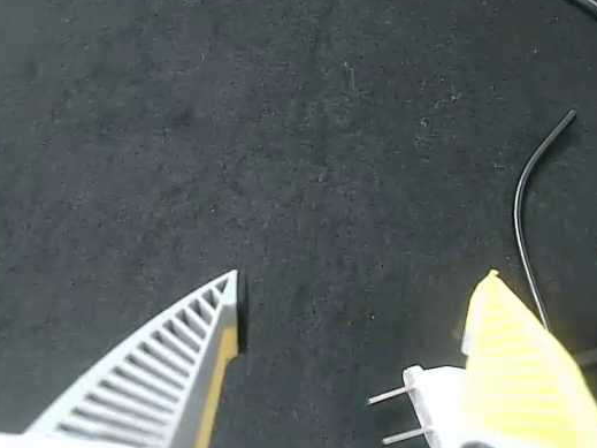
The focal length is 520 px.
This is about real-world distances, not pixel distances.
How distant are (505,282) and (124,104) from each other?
0.578 feet

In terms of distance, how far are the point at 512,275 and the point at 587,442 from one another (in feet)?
0.351

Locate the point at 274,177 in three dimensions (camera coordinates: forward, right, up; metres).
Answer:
(0.212, -0.010, 0.019)

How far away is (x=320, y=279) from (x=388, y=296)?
2.5 cm

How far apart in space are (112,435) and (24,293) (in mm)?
145

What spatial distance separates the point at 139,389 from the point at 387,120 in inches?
6.29

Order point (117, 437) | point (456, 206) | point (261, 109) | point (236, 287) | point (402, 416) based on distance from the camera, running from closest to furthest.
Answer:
point (117, 437), point (236, 287), point (402, 416), point (456, 206), point (261, 109)

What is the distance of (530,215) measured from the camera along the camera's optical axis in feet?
0.637

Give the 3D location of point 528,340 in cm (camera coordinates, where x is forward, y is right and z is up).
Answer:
(10.5, 4.4, -2.2)

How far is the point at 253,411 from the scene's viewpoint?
17.6cm

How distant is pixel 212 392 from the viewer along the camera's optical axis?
4.06 inches

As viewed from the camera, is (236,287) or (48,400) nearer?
(236,287)

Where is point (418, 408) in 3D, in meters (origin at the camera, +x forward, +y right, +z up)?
(0.163, 0.036, -0.055)

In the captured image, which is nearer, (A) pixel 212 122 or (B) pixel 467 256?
(B) pixel 467 256

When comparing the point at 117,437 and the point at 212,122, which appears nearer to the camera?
the point at 117,437

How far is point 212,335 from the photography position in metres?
0.105

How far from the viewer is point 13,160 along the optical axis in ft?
0.753

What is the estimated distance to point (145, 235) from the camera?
207 millimetres

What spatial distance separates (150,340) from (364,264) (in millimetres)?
107

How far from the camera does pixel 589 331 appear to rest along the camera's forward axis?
17.6 cm

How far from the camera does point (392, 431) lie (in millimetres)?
169

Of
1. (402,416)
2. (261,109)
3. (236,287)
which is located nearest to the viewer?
(236,287)

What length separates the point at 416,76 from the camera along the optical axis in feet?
0.739
